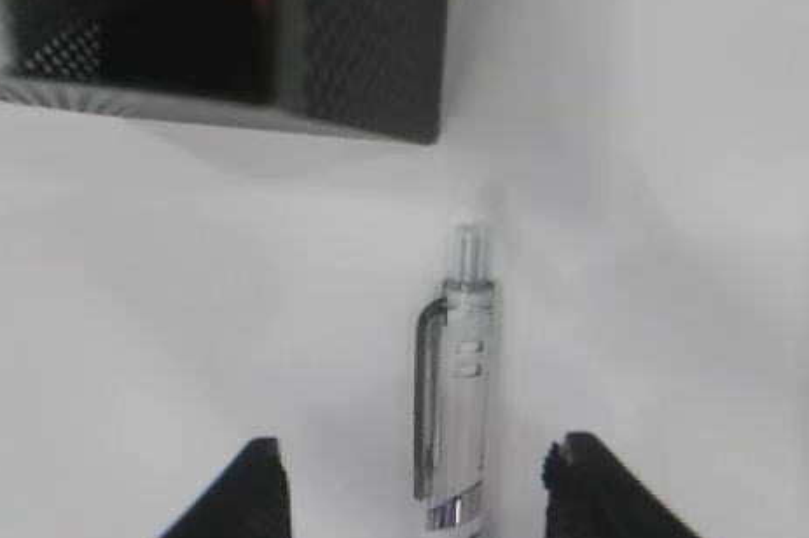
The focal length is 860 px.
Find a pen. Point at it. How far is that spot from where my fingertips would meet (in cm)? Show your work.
Where the fingertips would meet: pixel (414, 458), depth ≈ 12.1 cm
Pen: pixel (456, 339), depth ≈ 17.6 cm
Ahead = object depth - fingertip depth = 17.6 - 12.1 = 5.5 cm
Right of the fingertips ≈ 0.8 cm
Down from the fingertips ≈ -1.3 cm
Straight-line distance = sqrt(ahead^2 + right^2 + down^2) = sqrt(5.5^2 + 0.8^2 + (-1.3)^2) = 5.7 cm
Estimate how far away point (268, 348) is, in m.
0.186
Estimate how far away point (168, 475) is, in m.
0.193
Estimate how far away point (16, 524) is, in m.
0.201
